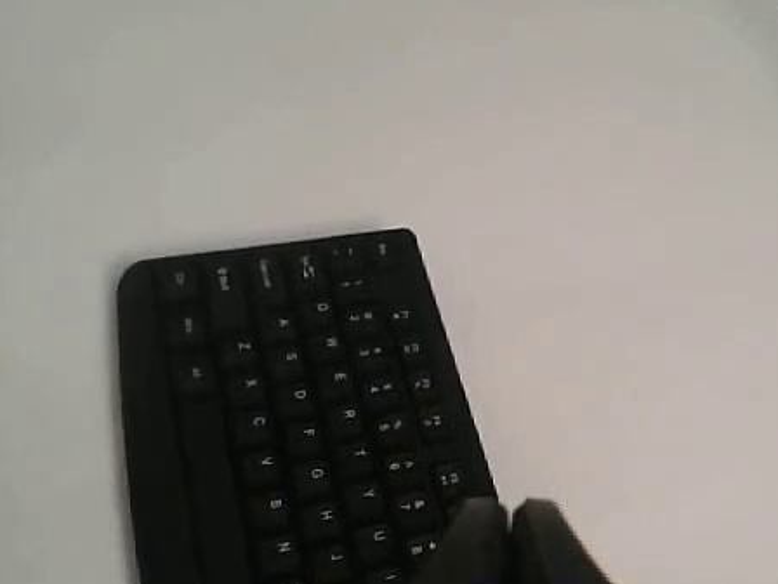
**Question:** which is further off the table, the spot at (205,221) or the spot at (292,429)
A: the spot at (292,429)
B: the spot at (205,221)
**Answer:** A

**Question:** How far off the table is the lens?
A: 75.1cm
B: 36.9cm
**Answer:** B

